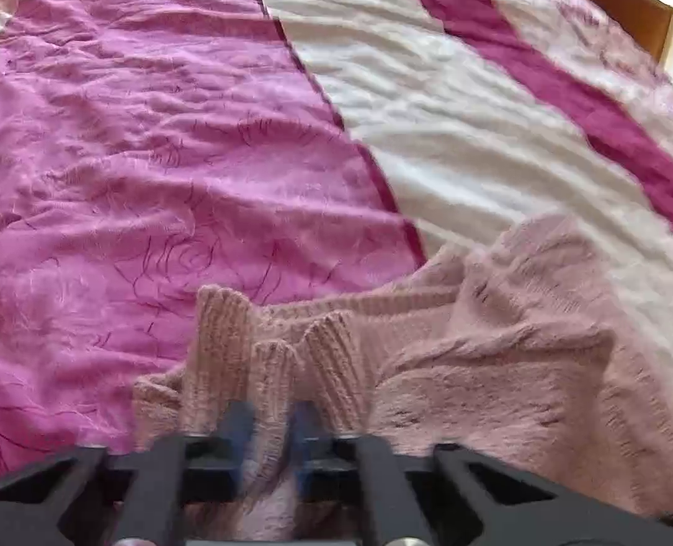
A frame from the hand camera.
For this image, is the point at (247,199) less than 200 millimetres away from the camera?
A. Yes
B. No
B
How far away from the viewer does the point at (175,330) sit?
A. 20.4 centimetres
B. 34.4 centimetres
A
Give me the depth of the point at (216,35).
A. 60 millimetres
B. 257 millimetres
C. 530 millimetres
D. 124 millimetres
C
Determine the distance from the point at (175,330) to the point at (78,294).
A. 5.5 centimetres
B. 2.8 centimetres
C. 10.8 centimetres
A
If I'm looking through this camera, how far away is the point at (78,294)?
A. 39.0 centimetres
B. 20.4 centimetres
B
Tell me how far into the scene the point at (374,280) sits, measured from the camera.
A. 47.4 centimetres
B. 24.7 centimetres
B
